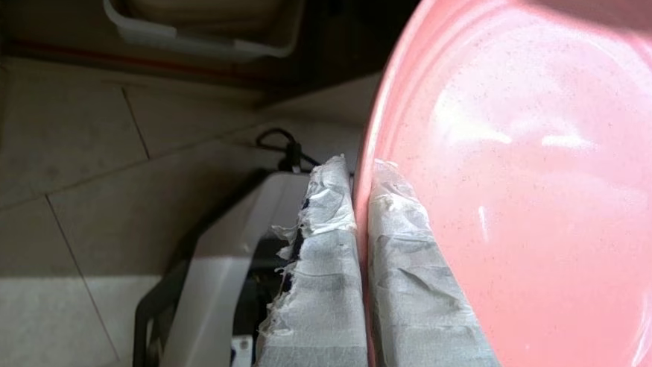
Question: How far is the surface at (x=617, y=300) from me, looking through this camera, in centimeters?
Answer: 18.1 centimetres

Question: What's the depth to the surface at (x=549, y=30), in centimeters?
Answer: 16.7 centimetres

Question: Determine the distance from the surface at (x=616, y=57) to the surface at (x=97, y=203). I need it in centimeters.
Answer: 85.7 centimetres

Question: For this image, determine the depth of the surface at (x=97, y=203). I need it in centimeters.
Answer: 85.8 centimetres

Question: Estimate the distance from the camera to the surface at (x=42, y=127). I need it in centimeters.
Answer: 80.9 centimetres

Question: Tell me the distance from the camera to the surface at (x=104, y=110). I need it in centimeters.
Answer: 85.1 centimetres

